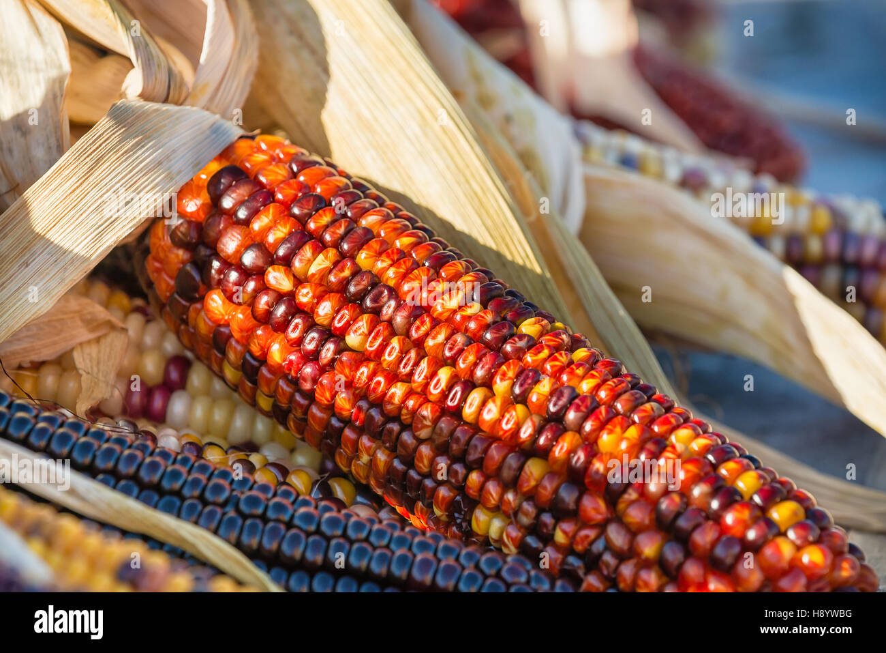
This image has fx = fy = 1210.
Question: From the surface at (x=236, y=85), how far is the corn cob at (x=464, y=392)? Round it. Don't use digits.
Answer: nine centimetres

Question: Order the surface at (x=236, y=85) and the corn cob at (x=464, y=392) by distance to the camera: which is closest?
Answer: the corn cob at (x=464, y=392)

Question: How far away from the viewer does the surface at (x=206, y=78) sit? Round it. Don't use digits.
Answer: twenty-five centimetres

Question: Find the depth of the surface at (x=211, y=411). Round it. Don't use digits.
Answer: twenty-six centimetres

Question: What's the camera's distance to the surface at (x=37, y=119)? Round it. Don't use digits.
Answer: twenty-four centimetres

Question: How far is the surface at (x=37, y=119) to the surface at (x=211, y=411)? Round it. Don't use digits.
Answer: seven centimetres

